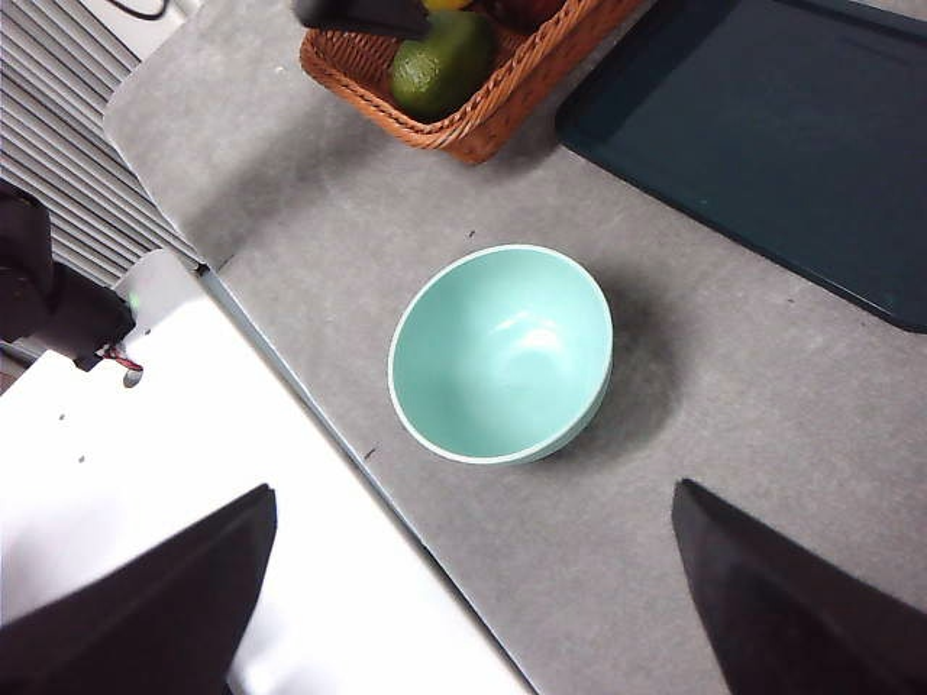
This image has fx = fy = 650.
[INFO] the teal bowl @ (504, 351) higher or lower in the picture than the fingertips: higher
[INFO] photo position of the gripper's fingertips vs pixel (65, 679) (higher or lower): higher
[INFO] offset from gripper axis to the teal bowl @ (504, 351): 2 centimeters right; 7 centimeters down
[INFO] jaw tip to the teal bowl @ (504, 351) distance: 26 centimeters
